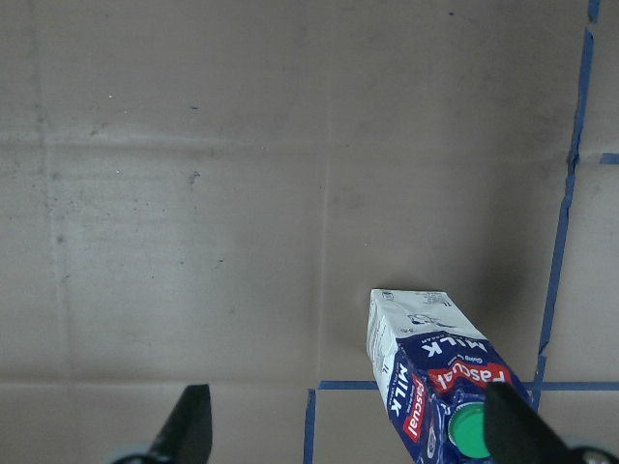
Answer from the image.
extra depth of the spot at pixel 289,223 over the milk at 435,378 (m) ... 0.138
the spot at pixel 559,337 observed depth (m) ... 0.460
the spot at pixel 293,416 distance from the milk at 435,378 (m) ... 0.228
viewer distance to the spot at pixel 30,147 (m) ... 0.397
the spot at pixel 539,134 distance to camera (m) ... 0.415
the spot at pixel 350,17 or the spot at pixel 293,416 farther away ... spot at pixel 293,416
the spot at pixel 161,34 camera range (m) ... 0.383
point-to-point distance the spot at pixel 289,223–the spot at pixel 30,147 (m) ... 0.241
